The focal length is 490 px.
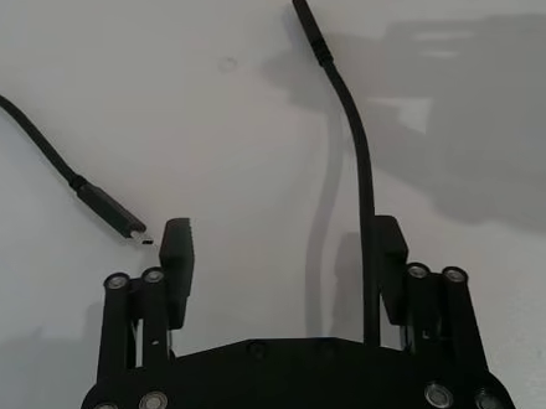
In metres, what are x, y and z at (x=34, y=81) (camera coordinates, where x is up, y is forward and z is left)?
(0.061, 0.234, 0.117)

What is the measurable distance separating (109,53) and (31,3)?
0.062m

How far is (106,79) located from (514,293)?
0.202 m

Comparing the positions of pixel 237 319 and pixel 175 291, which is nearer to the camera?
pixel 175 291

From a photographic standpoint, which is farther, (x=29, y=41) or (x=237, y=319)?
(x=29, y=41)

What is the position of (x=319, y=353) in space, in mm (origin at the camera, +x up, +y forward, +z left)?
(-33, 109, -10)

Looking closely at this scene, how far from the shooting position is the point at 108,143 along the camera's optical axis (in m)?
0.218

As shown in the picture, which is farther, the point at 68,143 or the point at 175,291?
the point at 68,143

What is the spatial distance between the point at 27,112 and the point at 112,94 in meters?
0.040

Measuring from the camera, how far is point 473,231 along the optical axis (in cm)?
19.5

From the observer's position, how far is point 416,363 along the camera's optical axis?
10.6 cm

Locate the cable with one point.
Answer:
[355,127]

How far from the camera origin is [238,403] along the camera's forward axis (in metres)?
0.099

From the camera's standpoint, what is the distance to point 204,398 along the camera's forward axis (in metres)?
0.100

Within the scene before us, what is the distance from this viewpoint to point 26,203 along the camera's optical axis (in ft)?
0.684

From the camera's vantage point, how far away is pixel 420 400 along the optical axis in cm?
9.9

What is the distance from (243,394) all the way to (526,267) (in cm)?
13.7

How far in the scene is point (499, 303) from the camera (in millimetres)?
184
